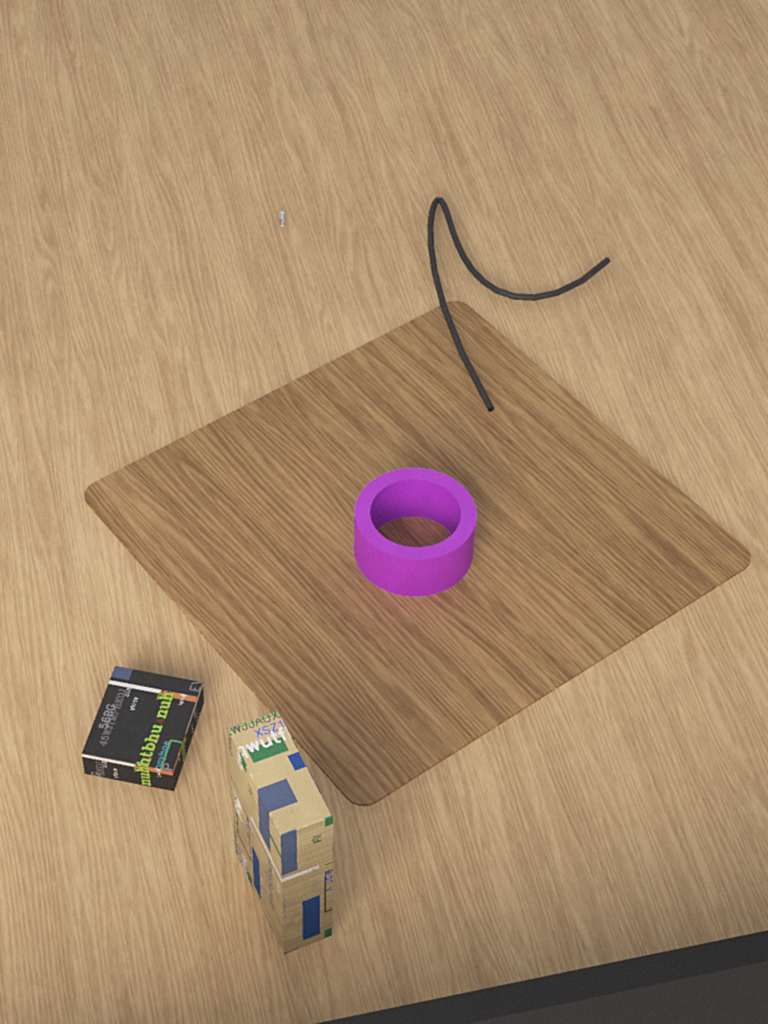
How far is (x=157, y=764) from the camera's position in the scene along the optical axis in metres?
1.50

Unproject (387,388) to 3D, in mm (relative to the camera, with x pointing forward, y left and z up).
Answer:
(1812, -3, 113)

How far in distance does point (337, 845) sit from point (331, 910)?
85mm

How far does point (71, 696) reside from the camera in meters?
1.58

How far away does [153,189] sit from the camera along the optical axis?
1997mm

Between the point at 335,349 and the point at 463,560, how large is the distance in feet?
0.99

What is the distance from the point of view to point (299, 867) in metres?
1.35

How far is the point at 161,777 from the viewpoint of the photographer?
150.9cm

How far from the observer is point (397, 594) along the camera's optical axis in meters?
1.65

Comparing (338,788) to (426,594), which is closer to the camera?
(338,788)

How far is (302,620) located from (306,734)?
4.50 inches

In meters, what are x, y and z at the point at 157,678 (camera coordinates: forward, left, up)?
(1.556, 0.178, -0.131)

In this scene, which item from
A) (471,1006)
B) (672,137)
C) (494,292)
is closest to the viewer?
(471,1006)

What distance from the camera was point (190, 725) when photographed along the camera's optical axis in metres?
1.54

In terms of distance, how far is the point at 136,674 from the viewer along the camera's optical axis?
155.8cm

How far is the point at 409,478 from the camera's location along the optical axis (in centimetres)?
167.4

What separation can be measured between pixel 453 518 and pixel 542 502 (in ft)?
0.30

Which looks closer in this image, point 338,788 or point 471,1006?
point 471,1006

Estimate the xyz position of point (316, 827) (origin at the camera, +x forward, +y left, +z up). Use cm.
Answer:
(132.3, 4.5, -21.1)

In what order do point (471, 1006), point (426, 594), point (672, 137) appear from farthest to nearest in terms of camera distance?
point (672, 137) → point (426, 594) → point (471, 1006)

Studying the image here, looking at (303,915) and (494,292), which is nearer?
(303,915)

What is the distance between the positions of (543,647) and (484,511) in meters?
0.15

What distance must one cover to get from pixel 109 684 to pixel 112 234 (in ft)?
1.88
